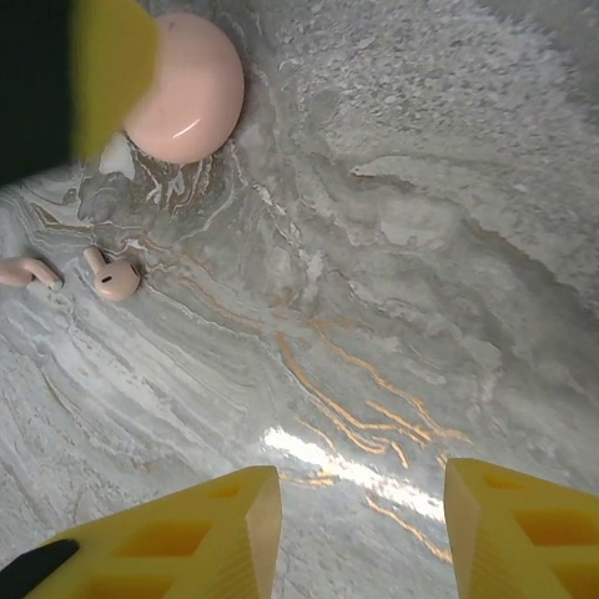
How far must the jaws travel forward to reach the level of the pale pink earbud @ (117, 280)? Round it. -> approx. 10 cm
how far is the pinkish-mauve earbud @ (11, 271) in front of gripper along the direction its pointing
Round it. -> approx. 13 cm
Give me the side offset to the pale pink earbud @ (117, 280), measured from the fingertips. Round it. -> 9 cm to the left
